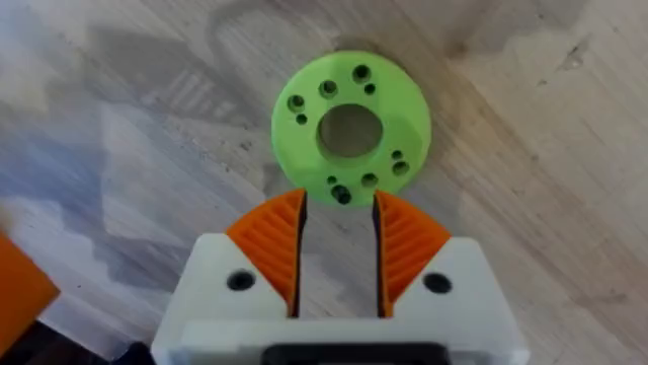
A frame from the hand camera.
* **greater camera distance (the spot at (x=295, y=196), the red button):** not found
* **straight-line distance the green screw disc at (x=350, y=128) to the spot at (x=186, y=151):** 10.3 cm
